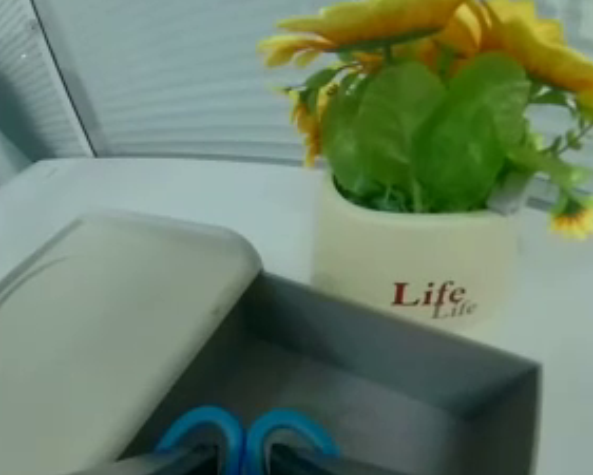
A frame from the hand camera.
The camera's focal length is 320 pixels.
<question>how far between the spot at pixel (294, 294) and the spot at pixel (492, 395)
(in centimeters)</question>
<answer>9.6 cm</answer>
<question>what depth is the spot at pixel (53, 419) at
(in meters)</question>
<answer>0.079 m</answer>
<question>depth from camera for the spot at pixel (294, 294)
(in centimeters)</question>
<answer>14.0 cm</answer>
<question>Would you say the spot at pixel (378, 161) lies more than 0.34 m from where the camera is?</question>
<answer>No</answer>
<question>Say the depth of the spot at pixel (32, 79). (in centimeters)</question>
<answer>53.2 cm</answer>
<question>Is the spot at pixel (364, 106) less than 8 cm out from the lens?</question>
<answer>No</answer>
